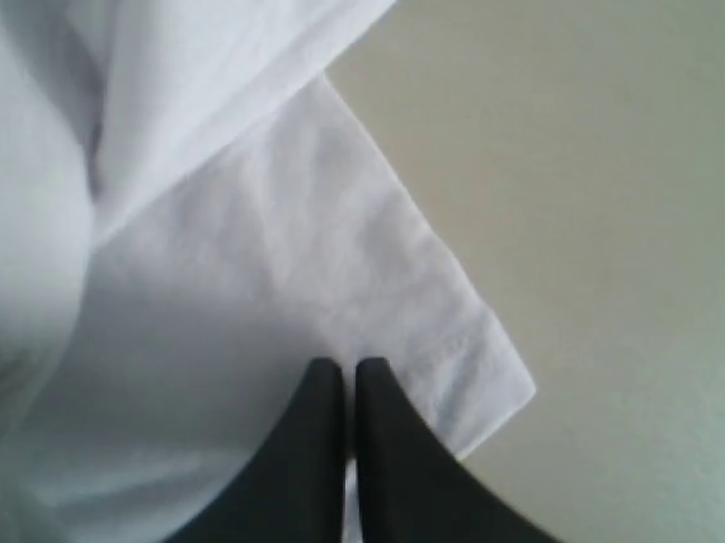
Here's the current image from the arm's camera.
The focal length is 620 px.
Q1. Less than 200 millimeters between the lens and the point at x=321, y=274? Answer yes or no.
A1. yes

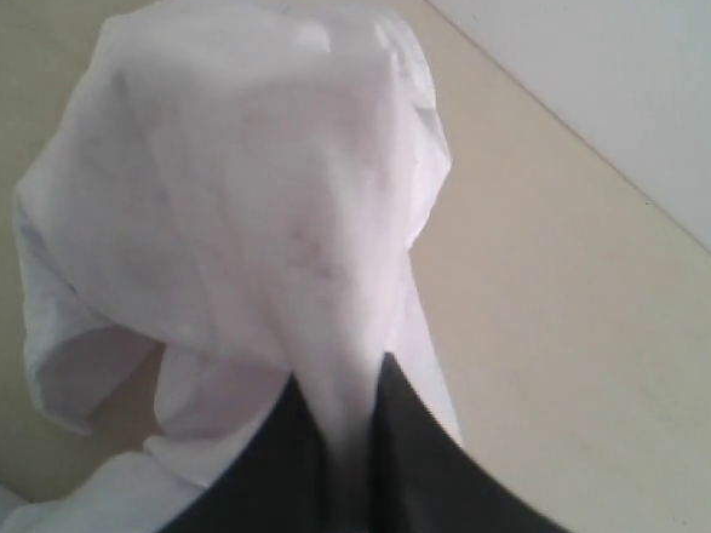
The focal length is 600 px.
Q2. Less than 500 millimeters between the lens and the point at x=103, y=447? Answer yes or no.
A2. yes

